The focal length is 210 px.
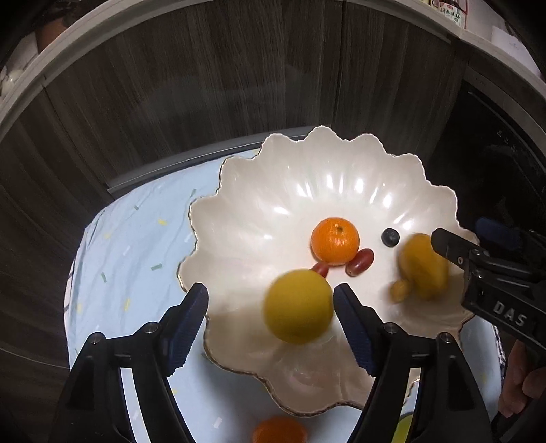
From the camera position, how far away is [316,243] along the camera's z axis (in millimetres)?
190

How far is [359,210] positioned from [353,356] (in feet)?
0.536

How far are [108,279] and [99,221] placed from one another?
115 millimetres

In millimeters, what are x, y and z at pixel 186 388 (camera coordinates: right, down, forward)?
(-81, 151, 147)

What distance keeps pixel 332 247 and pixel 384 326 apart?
0.373 ft

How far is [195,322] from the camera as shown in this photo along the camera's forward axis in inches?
3.57

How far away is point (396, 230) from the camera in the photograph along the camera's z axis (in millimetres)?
204

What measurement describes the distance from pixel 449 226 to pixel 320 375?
0.199m

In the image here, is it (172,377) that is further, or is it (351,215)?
(351,215)

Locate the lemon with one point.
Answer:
(298, 307)

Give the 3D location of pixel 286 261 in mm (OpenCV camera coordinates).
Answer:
(16, 31, 210)

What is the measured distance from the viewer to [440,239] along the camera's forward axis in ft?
0.379

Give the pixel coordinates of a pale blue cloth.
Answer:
[137,245]

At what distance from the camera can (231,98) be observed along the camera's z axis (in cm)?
33.8

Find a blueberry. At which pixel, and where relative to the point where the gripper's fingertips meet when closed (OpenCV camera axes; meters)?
(390,237), offset (0.132, -0.029, 0.072)

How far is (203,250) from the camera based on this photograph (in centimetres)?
17.0

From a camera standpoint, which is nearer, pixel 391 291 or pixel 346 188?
pixel 391 291

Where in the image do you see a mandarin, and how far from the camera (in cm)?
[334,241], 18.0 cm

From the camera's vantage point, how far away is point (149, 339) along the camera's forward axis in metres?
0.062

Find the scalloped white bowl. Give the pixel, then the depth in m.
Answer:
[307,164], 0.236 m

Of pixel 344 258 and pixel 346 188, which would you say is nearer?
pixel 344 258

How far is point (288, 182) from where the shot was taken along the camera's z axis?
23.6cm
